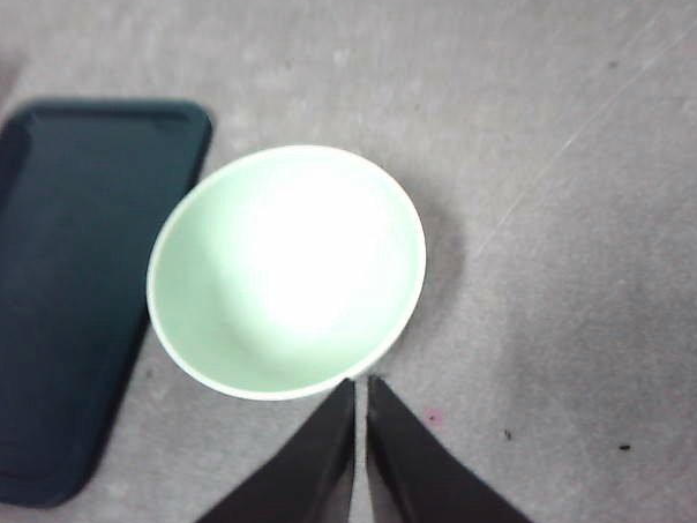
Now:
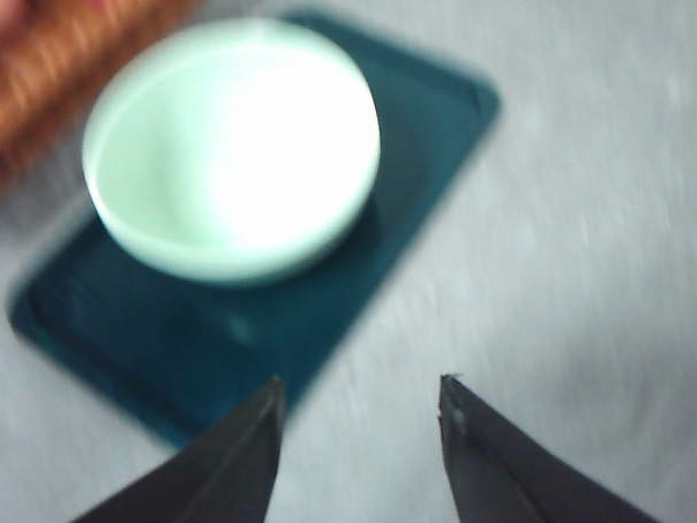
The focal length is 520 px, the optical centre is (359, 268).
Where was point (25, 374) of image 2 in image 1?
out of view
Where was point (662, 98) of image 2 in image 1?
[331, 65]
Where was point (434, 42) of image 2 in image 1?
[145, 90]
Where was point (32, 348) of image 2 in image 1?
out of view
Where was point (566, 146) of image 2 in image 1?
[269, 128]
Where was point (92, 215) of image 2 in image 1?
out of view
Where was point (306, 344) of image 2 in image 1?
[99, 364]
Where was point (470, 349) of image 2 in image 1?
[237, 309]
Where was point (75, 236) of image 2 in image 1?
out of view
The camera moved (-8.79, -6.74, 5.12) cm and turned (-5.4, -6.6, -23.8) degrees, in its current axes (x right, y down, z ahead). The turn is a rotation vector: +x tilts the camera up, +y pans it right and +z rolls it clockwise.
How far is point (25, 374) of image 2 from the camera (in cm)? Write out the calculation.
Match in image 1: out of view, so can't triangulate
Depth ≈ 26.2 cm
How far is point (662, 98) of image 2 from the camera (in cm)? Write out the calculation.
Match in image 1: (331, 65)
Lens distortion: small
Without the rotation = (331, 65) rotated by (5.4, 6.6, 23.8) degrees = (489, 24)
Parallax in x = 489 - 662 = -173 px
Pixels from centre = 489 - 359 = 130 px
Depth = (focal length · move right - pixels from centre · move ahead) / parallax = (520 · (-8.79) - 130 · 5.12) / (-173) = (-4570.8 - 665.6) / (-173) = -5236.4 / (-173) = 30.3 cm
